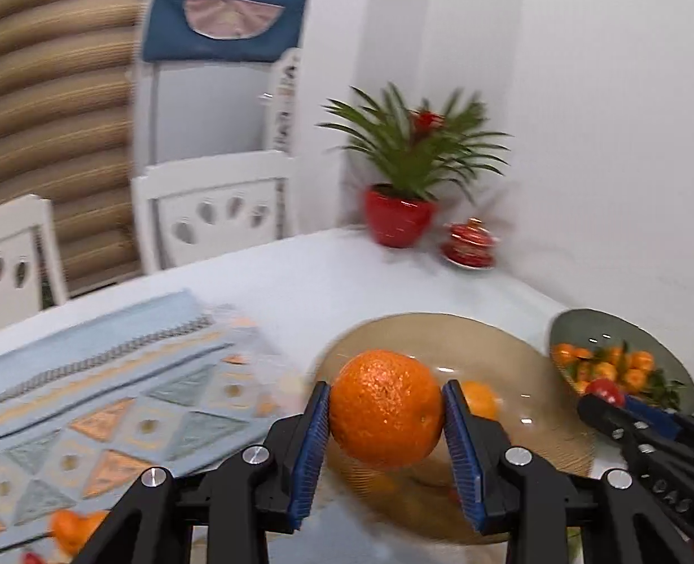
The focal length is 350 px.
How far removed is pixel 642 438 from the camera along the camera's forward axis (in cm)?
10.2

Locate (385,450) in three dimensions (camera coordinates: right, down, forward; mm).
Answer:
(10, 49, 92)

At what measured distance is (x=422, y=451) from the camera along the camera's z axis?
9.8 centimetres

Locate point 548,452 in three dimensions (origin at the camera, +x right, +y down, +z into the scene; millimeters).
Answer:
(196, 167, 271)

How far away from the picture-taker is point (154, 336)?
392 millimetres

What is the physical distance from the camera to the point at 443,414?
10.4 centimetres

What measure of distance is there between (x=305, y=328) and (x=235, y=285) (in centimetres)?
15.6

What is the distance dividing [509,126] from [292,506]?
2.389 feet

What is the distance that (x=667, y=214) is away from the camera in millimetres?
396

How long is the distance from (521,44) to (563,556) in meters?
0.772

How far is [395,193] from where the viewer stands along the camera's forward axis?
686mm

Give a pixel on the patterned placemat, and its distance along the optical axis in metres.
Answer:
(102, 395), 0.292 metres

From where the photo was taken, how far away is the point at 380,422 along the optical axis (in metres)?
0.092

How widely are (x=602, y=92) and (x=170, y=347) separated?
0.779 m

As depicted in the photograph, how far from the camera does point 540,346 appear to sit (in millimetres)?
472

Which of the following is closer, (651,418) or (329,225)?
(651,418)

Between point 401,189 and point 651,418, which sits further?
point 401,189
